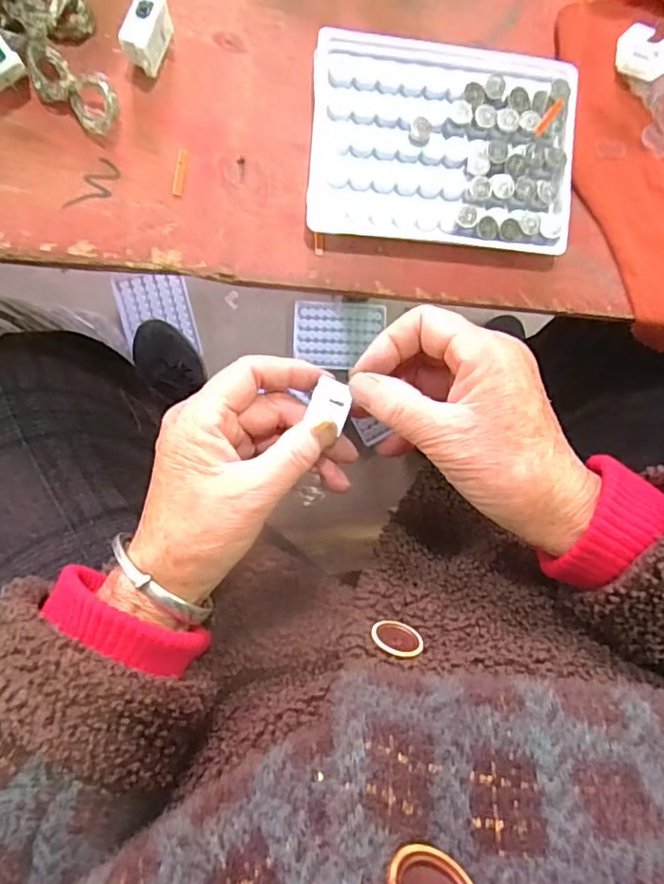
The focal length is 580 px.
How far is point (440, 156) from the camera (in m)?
0.279
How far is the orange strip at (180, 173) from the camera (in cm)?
28.0
